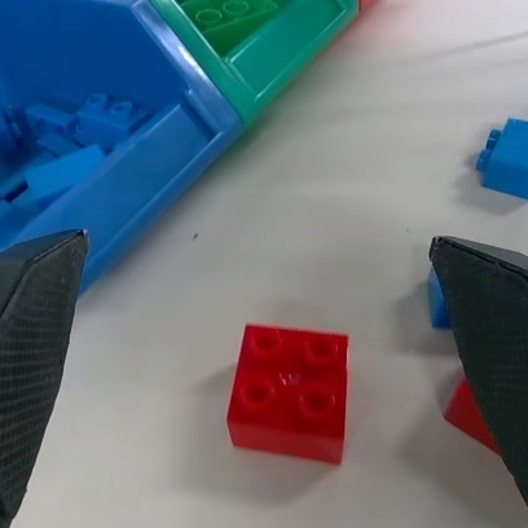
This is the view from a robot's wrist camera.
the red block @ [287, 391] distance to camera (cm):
14.0
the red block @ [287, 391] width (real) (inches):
1.2
